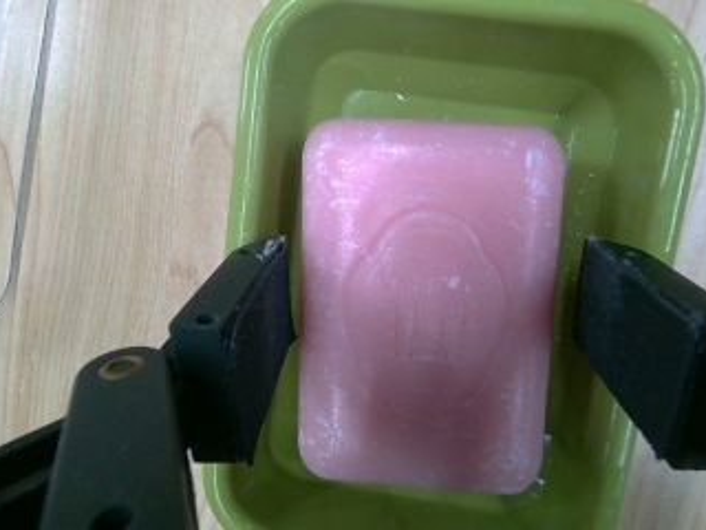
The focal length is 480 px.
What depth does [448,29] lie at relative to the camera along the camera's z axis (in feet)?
0.310

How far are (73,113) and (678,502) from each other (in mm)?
206

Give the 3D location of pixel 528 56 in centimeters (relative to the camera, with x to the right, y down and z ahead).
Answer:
(3.6, -4.3, 9.7)

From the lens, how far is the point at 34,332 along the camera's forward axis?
15.1 cm

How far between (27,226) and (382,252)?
0.122 metres

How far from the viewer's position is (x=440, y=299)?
7.7 centimetres

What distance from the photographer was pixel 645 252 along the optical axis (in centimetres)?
8.3

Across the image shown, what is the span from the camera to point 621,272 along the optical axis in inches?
2.96

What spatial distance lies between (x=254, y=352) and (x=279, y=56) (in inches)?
2.31

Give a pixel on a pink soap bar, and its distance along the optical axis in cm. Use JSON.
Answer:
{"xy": [431, 303], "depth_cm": 7.8}

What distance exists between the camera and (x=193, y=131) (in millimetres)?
137

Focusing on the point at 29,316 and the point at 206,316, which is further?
the point at 29,316

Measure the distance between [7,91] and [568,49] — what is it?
0.493ft

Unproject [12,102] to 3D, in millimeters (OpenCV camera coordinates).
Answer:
(-97, -47, 144)

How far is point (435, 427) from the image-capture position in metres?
0.080

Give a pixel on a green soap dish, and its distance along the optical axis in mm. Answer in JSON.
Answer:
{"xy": [272, 133], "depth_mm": 100}

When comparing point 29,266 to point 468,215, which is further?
point 29,266

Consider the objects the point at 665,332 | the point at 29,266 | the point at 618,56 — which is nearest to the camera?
the point at 665,332

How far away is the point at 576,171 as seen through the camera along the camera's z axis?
109 mm
